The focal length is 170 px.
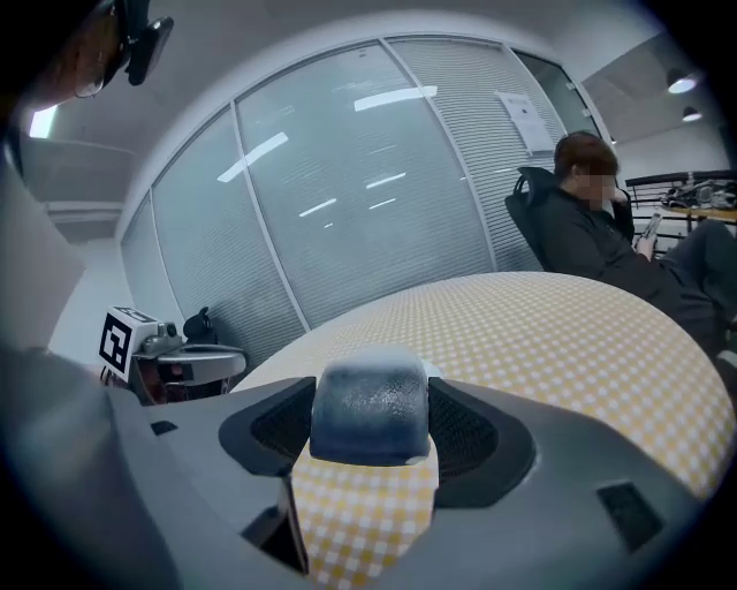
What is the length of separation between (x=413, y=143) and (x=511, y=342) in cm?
96.1

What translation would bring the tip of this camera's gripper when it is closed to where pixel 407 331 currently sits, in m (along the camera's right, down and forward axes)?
(0.097, 0.039, 0.304)

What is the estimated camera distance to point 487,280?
49.9 cm

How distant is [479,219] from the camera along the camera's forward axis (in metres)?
0.77

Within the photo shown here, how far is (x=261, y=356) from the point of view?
102.6cm

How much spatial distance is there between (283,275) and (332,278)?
0.28 m

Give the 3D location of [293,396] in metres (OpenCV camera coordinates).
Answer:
(-0.035, 0.047, 0.068)

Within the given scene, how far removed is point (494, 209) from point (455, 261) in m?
0.37

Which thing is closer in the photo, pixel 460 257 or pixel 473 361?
pixel 473 361

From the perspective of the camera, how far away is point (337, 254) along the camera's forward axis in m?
0.85

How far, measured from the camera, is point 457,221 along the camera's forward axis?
0.79 m

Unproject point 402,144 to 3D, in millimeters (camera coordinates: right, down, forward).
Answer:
(163, -745, 708)

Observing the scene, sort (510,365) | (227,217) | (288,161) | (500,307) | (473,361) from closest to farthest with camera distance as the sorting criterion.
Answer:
1. (510,365)
2. (473,361)
3. (500,307)
4. (288,161)
5. (227,217)

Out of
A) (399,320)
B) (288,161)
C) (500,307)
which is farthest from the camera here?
(288,161)

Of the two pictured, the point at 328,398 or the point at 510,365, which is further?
the point at 510,365

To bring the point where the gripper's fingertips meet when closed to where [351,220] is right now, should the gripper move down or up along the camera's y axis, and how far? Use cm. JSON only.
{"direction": "up", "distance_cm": 40.8}

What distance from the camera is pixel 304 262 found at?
2.844 feet

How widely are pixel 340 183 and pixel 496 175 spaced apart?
0.84 metres

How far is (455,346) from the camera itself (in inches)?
11.26

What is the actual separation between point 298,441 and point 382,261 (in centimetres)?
82.2

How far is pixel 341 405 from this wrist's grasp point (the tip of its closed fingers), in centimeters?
2.6

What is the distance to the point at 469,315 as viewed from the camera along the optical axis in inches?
14.20

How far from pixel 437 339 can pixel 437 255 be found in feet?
2.00

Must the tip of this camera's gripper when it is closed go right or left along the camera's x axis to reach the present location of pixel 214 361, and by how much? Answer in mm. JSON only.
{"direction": "left", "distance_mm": 159}

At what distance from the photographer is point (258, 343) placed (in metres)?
1.00

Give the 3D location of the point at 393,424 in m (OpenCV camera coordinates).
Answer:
(0.012, 0.065, 0.074)
